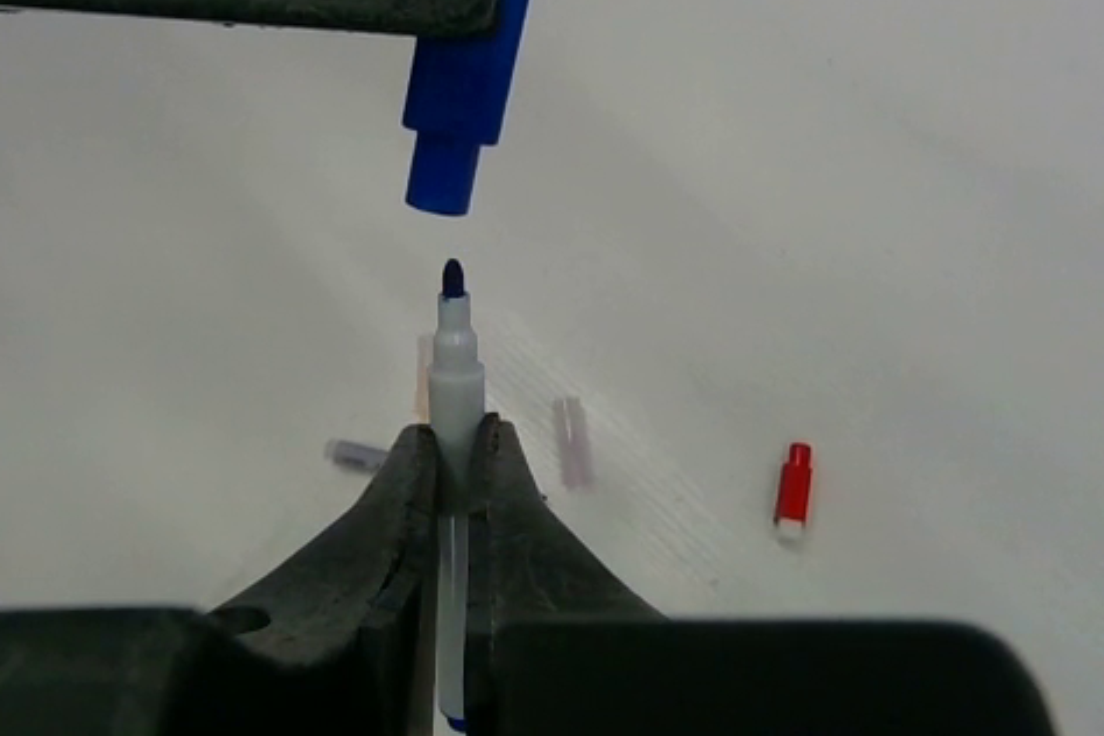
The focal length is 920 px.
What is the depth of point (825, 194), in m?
0.434
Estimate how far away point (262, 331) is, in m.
0.468
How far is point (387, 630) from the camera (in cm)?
7.0
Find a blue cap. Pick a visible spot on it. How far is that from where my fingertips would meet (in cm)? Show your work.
Where the fingertips would meet: pixel (463, 442), depth ≈ 14.9 cm
Blue cap: pixel (457, 96), depth ≈ 11.5 cm
Forward = object depth − fingertip depth = 11.5 − 14.9 = -3.4 cm
Right of the fingertips ≈ 0.0 cm
Down from the fingertips ≈ -4.8 cm
Total distance = √(forward² + right² + down²) = √((-3.4)² + 0.0² + (-4.8)²) = 5.9 cm
